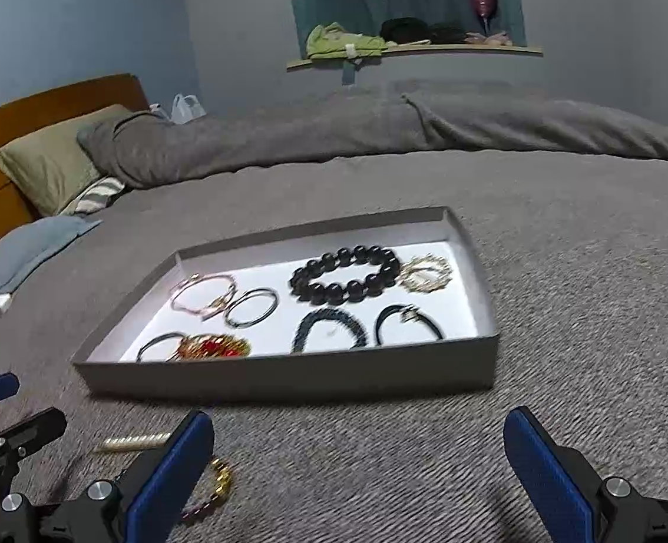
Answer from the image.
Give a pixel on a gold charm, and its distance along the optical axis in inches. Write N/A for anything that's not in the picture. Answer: (218,484), 5.7 inches
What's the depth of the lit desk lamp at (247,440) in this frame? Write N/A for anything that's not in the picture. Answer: N/A
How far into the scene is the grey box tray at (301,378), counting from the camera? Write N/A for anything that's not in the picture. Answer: roughly 7.2 inches
